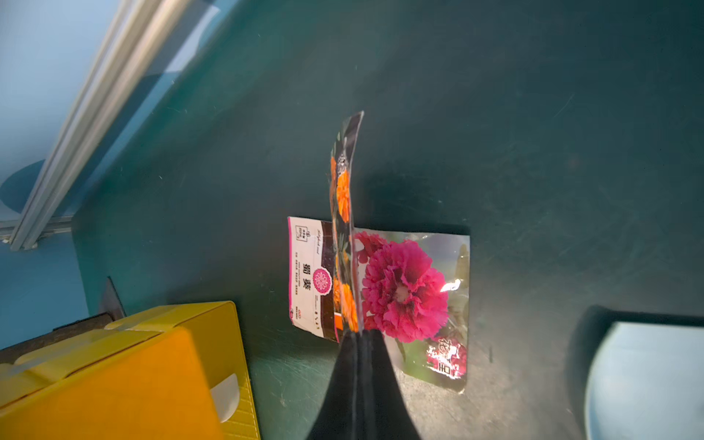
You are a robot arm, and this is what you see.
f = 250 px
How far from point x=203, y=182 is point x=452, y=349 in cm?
34.2 cm.
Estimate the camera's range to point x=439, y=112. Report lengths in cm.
18.2 cm.
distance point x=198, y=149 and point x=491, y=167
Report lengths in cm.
35.1 cm.
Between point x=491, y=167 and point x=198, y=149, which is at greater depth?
Point x=198, y=149.
